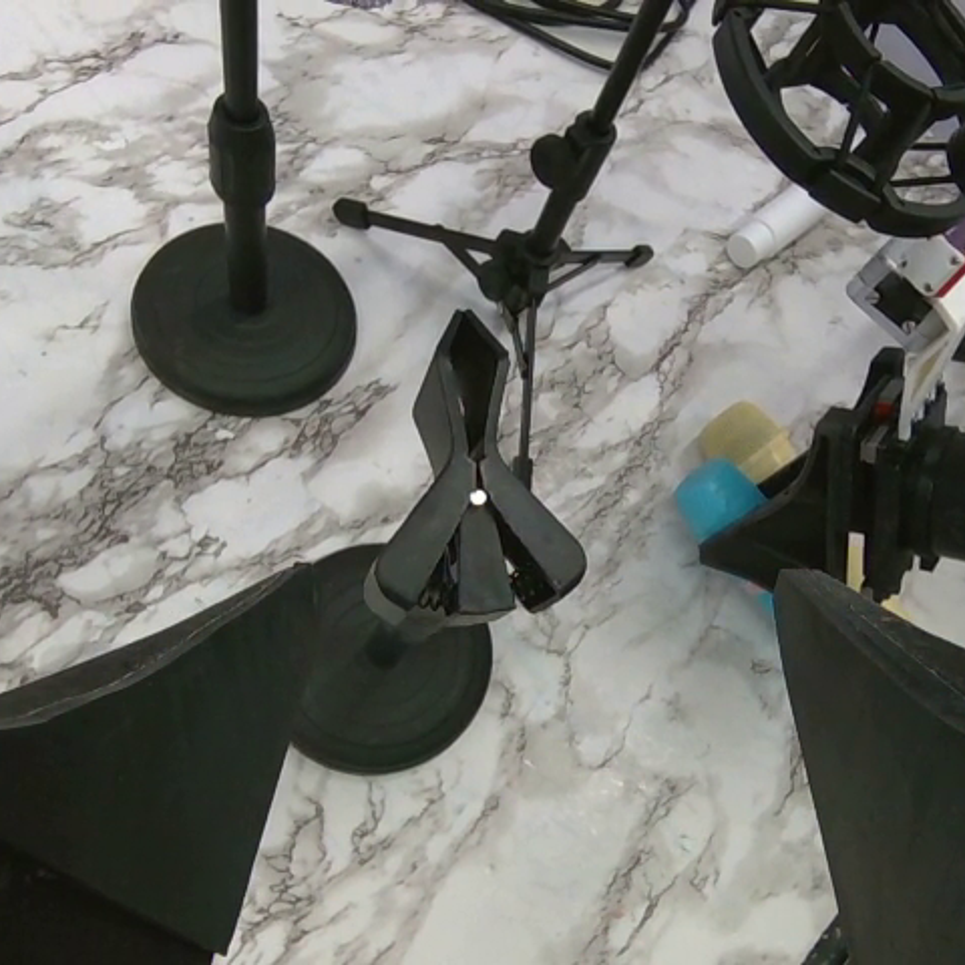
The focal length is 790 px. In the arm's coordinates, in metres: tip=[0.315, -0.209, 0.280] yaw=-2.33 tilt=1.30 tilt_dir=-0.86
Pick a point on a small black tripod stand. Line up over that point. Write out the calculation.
Small black tripod stand: pixel (515, 276)
Where the gripper would land: (389, 733)
Error right in the picture ≈ 0.036 m
Error up in the picture ≈ 0.230 m
Picture right, in the arm's axes = (cos(yaw), sin(yaw)) = (cos(-2.33), sin(-2.33)) = (-0.688, -0.725)
Picture up, in the arm's axes = (-sin(yaw), cos(yaw)) = (0.725, -0.688)
Move = error right * picture right + error up * picture up = 0.036 * (-0.688, -0.725) + 0.230 * (0.725, -0.688) = (0.142, -0.184) m
Target = tip + move = (0.315, -0.209) + (0.142, -0.184) = (0.457, -0.393) m
Length of the move = sqrt(0.142^2 + (-0.184)^2) = 0.232 m
Already lined up (within 0.02 m)? 0.232 >= 0.02, so no
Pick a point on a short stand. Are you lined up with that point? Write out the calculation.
Short stand: pixel (244, 312)
Where the gripper would land: (389, 733)
Error right in the picture ≈ -0.096 m
Error up in the picture ≈ 0.200 m
Picture right, in the arm's axes = (cos(yaw), sin(yaw)) = (cos(-2.33), sin(-2.33)) = (-0.688, -0.725)
Picture up, in the arm's axes = (-sin(yaw), cos(yaw)) = (0.725, -0.688)
Move = error right * picture right + error up * picture up = -0.096 * (-0.688, -0.725) + 0.200 * (0.725, -0.688) = (0.211, -0.068) m
Target = tip + move = (0.315, -0.209) + (0.211, -0.068) = (0.526, -0.277) m
Length of the move = sqrt(0.211^2 + (-0.068)^2) = 0.222 m
Lined up (within 0.02 m)? 0.222 >= 0.02, so no
